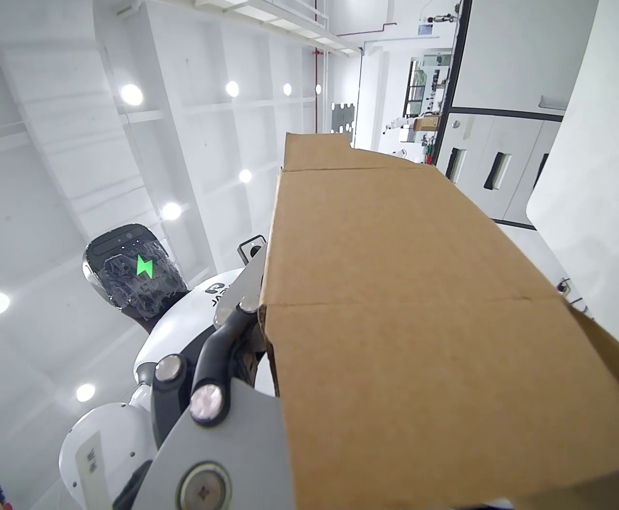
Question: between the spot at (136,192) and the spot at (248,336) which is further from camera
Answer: the spot at (136,192)

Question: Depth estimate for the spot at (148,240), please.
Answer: 0.53 m

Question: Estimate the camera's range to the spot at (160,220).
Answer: 3.85 m

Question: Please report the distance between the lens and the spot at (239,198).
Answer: 4.88 m

